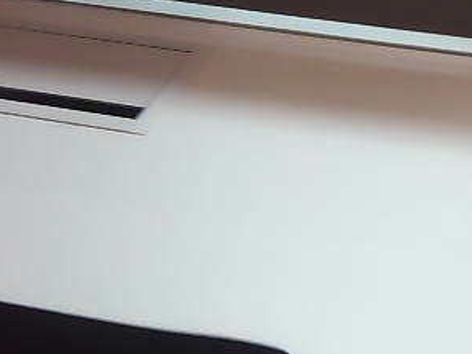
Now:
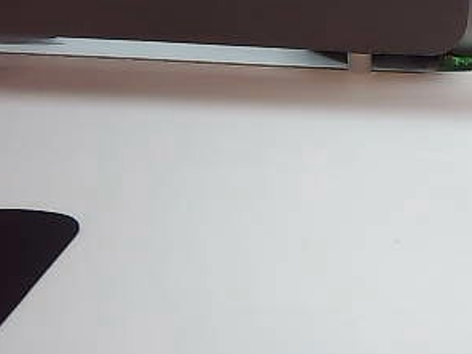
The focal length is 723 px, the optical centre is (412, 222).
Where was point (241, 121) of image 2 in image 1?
[462, 169]
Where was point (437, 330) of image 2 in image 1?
out of view
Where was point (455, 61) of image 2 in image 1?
out of view
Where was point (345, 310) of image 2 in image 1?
out of view
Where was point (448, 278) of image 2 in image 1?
out of view
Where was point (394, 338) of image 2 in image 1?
out of view
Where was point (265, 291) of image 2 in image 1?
out of view
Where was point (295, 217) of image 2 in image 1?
out of view
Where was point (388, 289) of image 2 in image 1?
out of view
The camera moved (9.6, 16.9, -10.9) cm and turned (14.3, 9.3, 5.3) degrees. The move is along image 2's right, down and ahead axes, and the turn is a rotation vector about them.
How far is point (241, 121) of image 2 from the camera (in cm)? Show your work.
Match in image 1: (462, 169)
Lens distortion: small
Without the rotation = (462, 169) rotated by (-14.3, -9.3, -5.3) degrees = (347, 352)
Disparity in y = 352 - 121 = 231 px
Pixels from centre = 352 - 222 = 130 px
Depth = (focal length * move down - pixels from centre * move ahead) / disparity = (723 * 16.9 - 130 * (-10.9)) / 231 = (12218.7 - (-1417)) / 231 = 13635.7 / 231 = 59.0 cm
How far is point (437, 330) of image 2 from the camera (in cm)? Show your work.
Match in image 1: out of view, so can't triangulate
Depth by eye: about 36.7 cm
